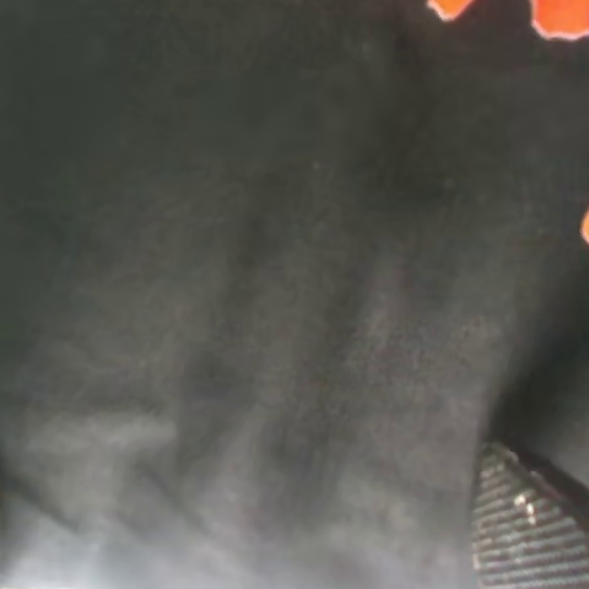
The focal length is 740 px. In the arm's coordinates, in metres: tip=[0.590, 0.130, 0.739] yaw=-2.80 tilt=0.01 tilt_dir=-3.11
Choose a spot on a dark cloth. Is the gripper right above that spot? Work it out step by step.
Dark cloth: pixel (230, 264)
Where the gripper would land: (223, 462)
Gap right in the picture ≈ 0.001 m
Gap up in the picture ≈ 0.035 m
Picture right, in the arm's axes = (cos(yaw), sin(yaw)) = (cos(-2.80), sin(-2.80)) = (-0.942, -0.335)
Picture up, in the arm's axes = (-sin(yaw), cos(yaw)) = (0.335, -0.942)
Move = gap right × picture right + gap up × picture up = 0.001 × (-0.942, -0.335) + 0.035 × (0.335, -0.942) = (0.011, -0.033) m
Target = tip + move = (0.590, 0.130) + (0.011, -0.033) = (0.601, 0.097) m
Distance to move = √(0.011² + (-0.033)²) = 0.035 m
Lined up (within 0.02 m)? 0.035 ≥ 0.02, so no
